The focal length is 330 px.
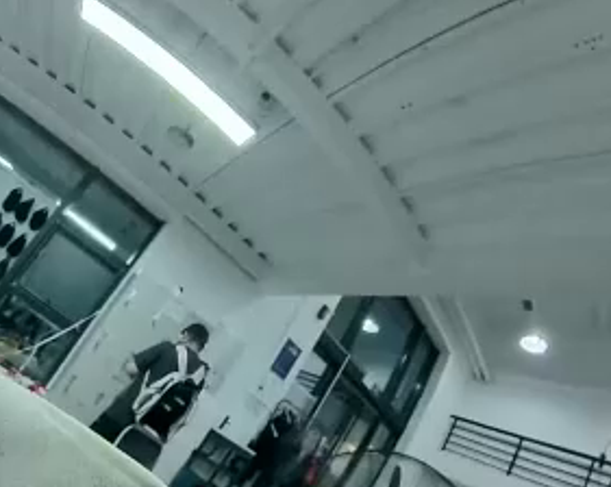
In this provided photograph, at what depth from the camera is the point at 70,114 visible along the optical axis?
260.7 centimetres

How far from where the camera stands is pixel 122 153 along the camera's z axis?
289.1cm

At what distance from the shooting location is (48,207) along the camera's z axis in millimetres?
2647

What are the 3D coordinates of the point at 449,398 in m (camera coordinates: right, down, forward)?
(3.153, 2.961, 6.606)

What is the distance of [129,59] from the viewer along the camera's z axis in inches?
84.80

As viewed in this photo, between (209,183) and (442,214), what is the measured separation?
1.968 metres

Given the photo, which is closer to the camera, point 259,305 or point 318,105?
point 318,105

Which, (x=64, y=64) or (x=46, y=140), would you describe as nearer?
(x=64, y=64)

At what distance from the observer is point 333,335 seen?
4958 mm

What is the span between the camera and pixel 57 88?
2.540 meters

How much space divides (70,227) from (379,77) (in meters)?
2.905

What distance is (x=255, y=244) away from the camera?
11.900ft

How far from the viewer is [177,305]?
2.669m

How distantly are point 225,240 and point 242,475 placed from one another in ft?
8.805

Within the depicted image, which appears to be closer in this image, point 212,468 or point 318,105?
point 318,105

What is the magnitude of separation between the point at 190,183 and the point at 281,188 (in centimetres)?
106.5

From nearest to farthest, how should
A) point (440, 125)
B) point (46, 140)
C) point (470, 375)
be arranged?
1. point (440, 125)
2. point (46, 140)
3. point (470, 375)

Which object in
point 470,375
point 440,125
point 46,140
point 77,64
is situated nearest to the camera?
point 440,125

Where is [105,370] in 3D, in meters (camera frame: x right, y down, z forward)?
(-1.550, 0.980, 2.136)

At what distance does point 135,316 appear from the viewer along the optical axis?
240.2 cm

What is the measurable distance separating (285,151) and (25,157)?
8.438ft

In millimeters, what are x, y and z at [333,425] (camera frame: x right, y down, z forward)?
(589, 2715, 4767)

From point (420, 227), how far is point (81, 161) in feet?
10.421
